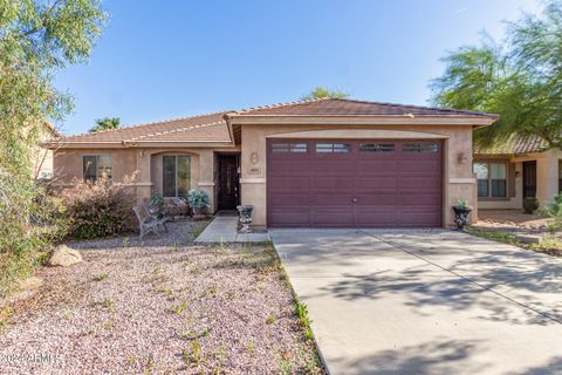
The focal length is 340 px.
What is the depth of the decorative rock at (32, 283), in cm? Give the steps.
Opposite edges: (19, 287), (42, 280)
Real span ≈ 38.7 cm
Span in the image = √((42 - 19)² + (287 - 280)²) = 24 px
Depth = focal length · real span / span in the image = 340 · 38.7 / 24 = 548.3 cm
